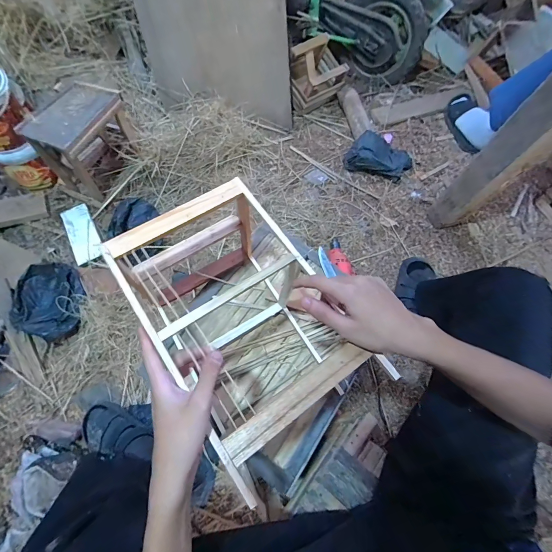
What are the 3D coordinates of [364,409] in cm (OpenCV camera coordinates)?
(24.8, 37.4, 86.4)

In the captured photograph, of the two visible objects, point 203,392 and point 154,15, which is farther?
point 154,15

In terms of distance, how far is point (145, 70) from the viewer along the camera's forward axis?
4.062 ft

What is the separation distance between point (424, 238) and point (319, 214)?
14.52 inches

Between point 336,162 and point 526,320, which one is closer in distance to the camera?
point 526,320

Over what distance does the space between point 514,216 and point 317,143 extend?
77.6 cm

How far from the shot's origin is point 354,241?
108.1 cm

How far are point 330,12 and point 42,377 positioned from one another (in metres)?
1.71

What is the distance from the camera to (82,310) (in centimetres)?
89.3

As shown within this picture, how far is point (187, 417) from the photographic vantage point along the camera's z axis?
295mm

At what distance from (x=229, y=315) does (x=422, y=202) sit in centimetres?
86.4

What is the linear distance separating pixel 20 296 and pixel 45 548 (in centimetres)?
79.8

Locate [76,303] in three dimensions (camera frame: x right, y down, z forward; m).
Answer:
(-0.577, 0.080, 0.889)

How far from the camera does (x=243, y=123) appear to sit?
1198mm

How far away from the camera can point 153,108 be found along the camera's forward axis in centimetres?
118.8

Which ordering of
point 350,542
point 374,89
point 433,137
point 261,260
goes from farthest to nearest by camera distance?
point 374,89, point 433,137, point 261,260, point 350,542

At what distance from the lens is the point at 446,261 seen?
3.365 ft

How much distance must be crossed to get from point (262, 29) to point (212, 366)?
1199 millimetres

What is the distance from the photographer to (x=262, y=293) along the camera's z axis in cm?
63.2

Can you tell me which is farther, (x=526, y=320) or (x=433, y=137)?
(x=433, y=137)

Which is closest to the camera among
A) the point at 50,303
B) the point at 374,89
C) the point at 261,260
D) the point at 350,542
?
the point at 350,542

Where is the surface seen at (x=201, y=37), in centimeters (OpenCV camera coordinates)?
(-25.9, -83.2, 107.3)

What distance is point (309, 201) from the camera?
114.0 cm
